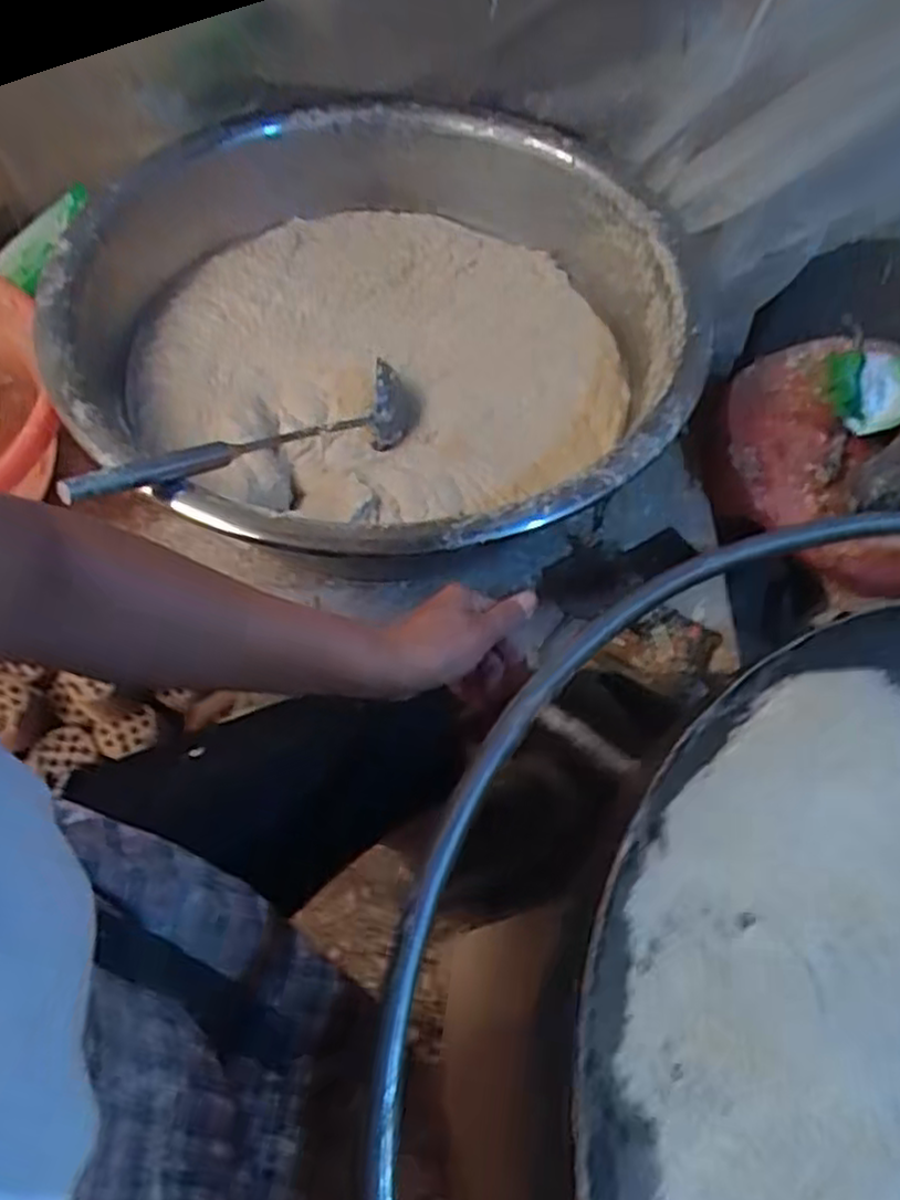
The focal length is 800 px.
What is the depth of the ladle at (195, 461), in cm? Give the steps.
Opposite edges: (63, 504), (400, 377)
Real span ≈ 31.2 cm
Apparent span = √((400 - 63)² + (504 - 377)²) = 360 px
Distance = focal length × real span / apparent span = 800 × 31.2 / 360 = 69.3 cm
